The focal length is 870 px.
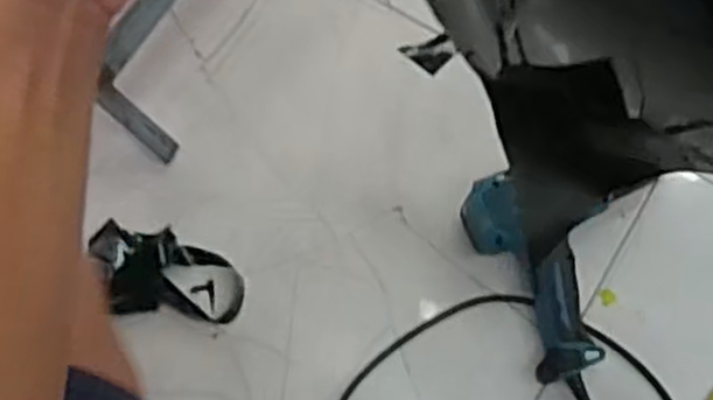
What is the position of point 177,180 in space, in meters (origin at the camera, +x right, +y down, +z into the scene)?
(-0.183, -0.021, 0.924)

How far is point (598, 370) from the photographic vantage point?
2.684 ft

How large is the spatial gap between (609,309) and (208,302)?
1.299 feet

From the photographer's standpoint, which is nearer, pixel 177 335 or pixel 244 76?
pixel 177 335

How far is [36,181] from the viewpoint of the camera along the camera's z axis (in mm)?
272

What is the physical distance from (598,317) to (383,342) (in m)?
0.21

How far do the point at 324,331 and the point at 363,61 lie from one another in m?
0.30

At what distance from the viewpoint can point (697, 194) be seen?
86.8 centimetres

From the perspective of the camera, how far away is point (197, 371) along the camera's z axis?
85.6 centimetres

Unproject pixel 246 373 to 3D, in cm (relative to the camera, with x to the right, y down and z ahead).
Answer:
(-10.3, 16.5, 85.1)

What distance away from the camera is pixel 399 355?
2.772 feet

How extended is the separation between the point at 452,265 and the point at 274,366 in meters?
0.20

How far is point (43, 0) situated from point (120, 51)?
62.6cm

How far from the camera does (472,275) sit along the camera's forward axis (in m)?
0.88

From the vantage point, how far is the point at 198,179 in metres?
0.93

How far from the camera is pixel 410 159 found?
0.91m

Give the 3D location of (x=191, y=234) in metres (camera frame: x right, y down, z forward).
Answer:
(-0.164, 0.035, 0.897)

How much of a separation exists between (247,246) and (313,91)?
0.19m

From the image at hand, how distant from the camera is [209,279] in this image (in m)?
0.88

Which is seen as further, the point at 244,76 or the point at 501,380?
the point at 244,76

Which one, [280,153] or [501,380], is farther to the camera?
[280,153]
